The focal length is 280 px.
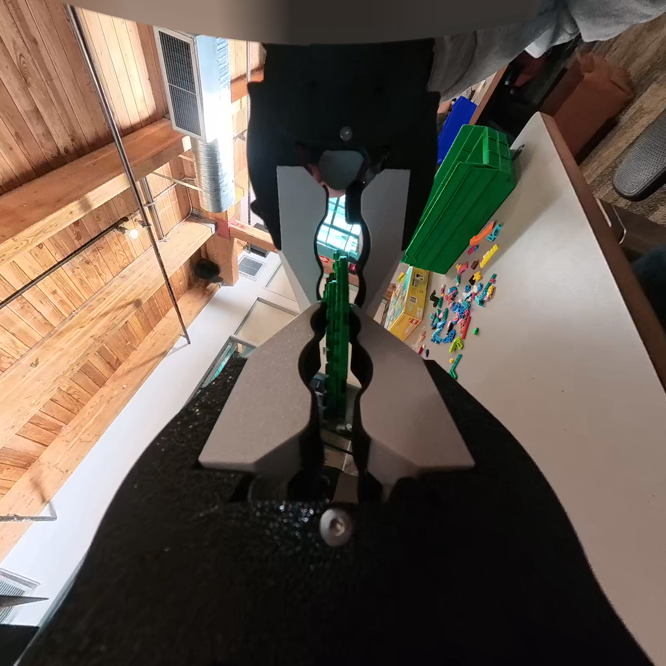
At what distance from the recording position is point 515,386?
34.9 cm

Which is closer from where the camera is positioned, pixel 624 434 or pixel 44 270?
pixel 624 434

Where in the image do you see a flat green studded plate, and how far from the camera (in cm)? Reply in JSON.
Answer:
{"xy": [336, 342], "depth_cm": 10.8}

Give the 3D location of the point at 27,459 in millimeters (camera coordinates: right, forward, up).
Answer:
(-3306, 3028, -1370)

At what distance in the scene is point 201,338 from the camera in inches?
176.93

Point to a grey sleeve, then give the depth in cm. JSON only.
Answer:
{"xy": [504, 43], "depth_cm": 20.3}

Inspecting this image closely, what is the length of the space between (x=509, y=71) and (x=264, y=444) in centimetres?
251.8

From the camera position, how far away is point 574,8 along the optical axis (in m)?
0.22

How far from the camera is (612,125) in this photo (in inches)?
54.97

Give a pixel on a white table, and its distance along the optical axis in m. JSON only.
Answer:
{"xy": [540, 324], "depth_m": 0.350}

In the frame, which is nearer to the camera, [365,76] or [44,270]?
[365,76]

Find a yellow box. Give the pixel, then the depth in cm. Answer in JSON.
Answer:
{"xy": [410, 306], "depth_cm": 83.4}

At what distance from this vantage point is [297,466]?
0.07 m

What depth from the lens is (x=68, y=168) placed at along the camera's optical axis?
7.407 feet

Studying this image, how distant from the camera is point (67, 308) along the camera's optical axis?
2793mm

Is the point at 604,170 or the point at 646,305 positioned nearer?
the point at 646,305

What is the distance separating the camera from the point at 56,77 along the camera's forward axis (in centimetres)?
200.8

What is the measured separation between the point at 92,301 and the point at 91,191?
1321 millimetres

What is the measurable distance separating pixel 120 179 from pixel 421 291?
9.293ft

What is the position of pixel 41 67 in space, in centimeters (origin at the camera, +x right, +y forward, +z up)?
(-199.3, 191.3, 181.8)

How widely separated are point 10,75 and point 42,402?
2403 mm
